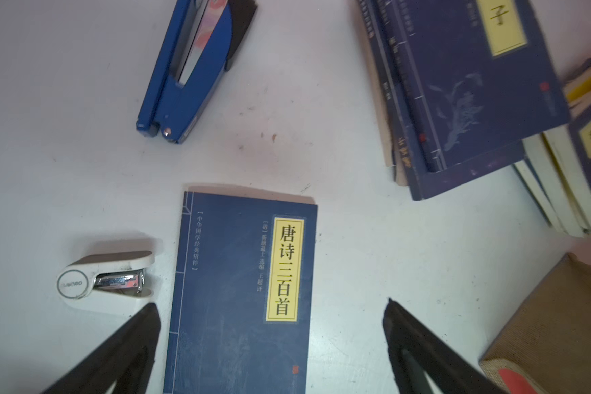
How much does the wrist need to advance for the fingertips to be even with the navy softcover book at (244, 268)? 0.097 metres.
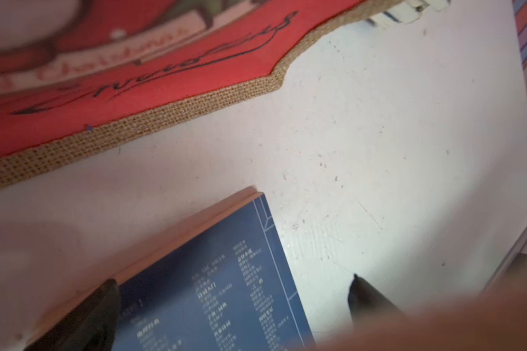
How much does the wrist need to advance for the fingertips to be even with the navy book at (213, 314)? 0.023 metres.
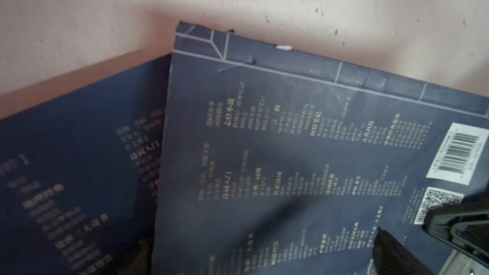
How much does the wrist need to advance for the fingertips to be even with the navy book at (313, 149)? 0.030 metres.
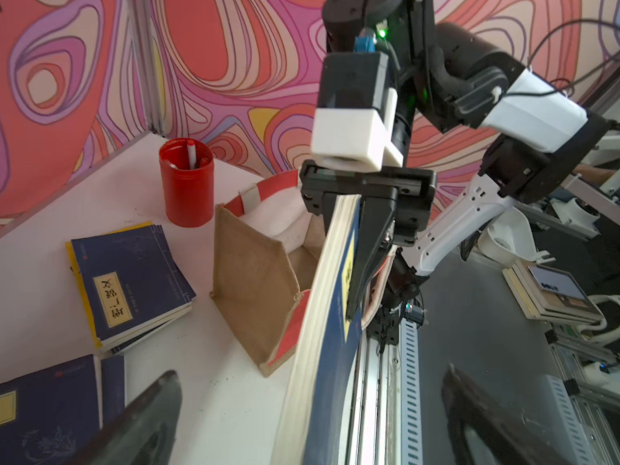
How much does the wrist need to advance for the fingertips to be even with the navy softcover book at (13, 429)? 0.121 metres.
